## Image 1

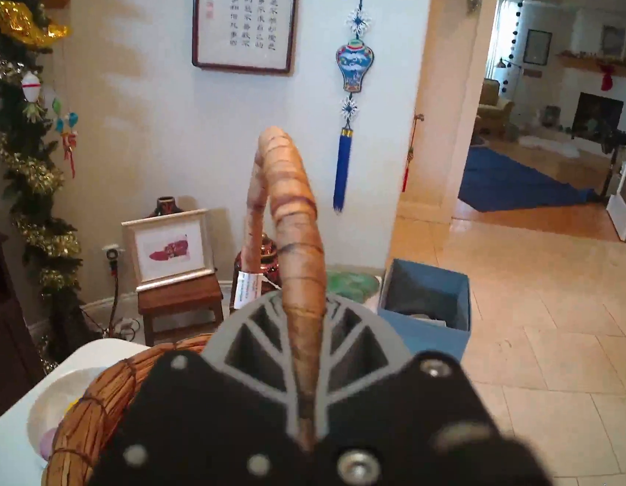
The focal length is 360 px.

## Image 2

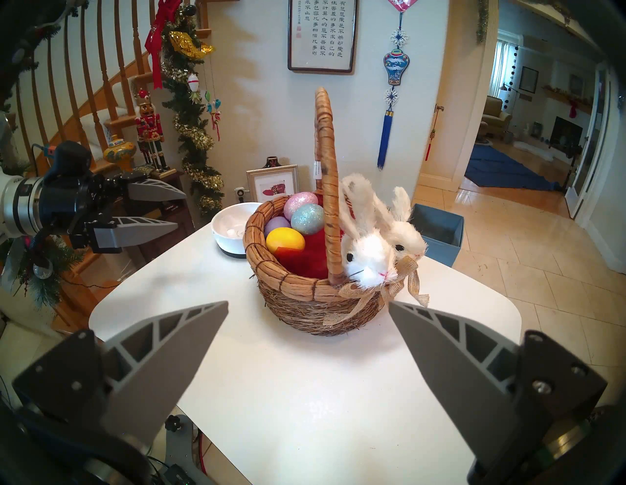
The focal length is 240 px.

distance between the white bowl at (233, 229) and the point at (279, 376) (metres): 0.33
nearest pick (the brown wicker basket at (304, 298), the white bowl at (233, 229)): brown wicker basket
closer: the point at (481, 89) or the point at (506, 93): point at (481, 89)
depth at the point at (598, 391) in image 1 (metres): 1.40
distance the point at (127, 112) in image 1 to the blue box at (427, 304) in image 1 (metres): 1.46
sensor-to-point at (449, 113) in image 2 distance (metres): 2.16
